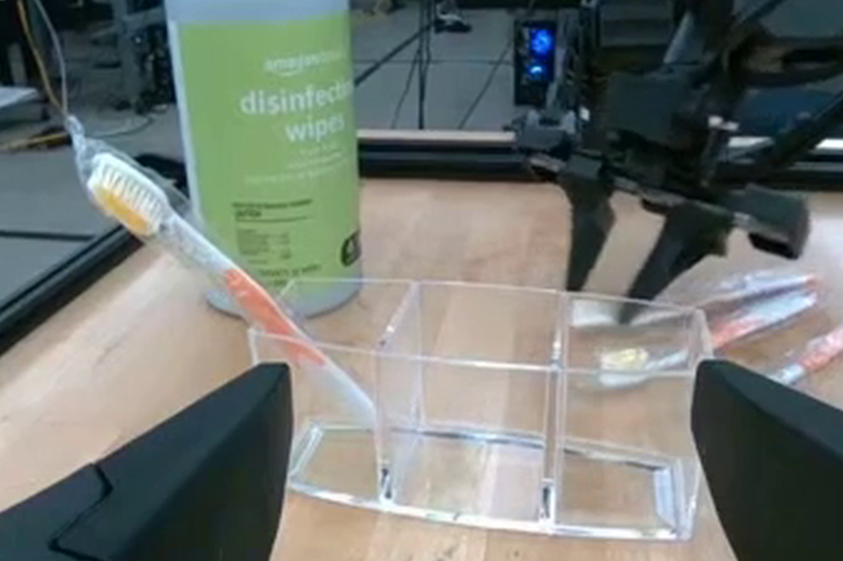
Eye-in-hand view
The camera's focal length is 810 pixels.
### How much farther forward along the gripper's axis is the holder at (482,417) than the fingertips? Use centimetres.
The axial distance from the jaws to the holder at (482,417) is 26.5 centimetres.

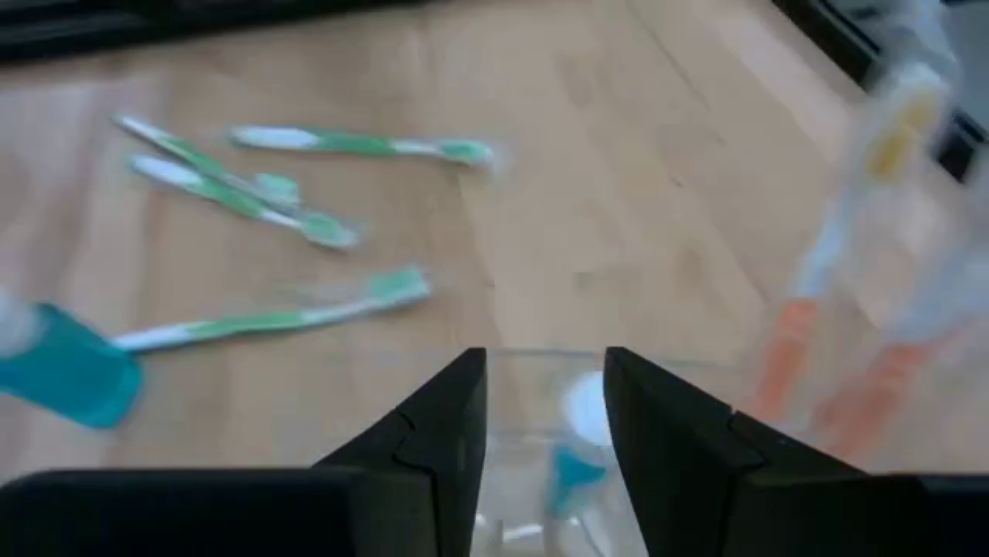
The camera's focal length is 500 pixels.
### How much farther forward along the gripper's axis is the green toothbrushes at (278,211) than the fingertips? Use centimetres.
The axial distance from the jaws to the green toothbrushes at (278,211) is 20.2 centimetres.

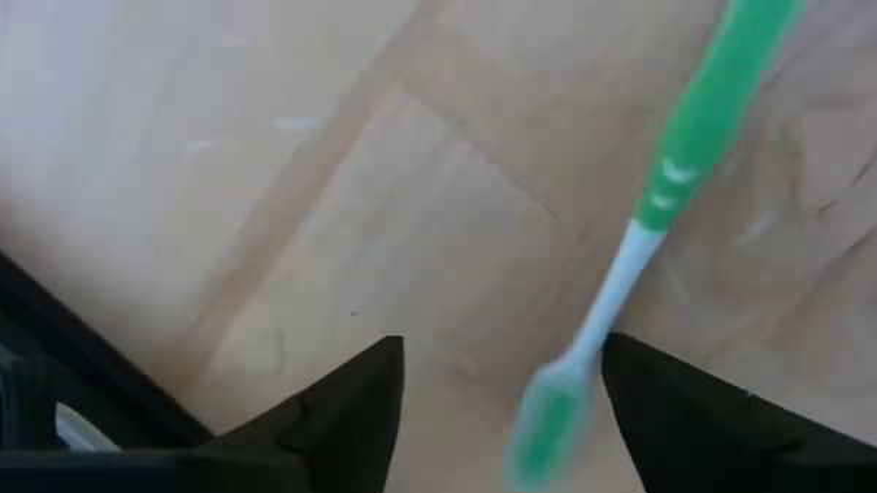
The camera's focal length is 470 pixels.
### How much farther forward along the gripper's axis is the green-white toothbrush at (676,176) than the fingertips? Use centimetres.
The axial distance from the jaws to the green-white toothbrush at (676,176) is 0.9 centimetres.

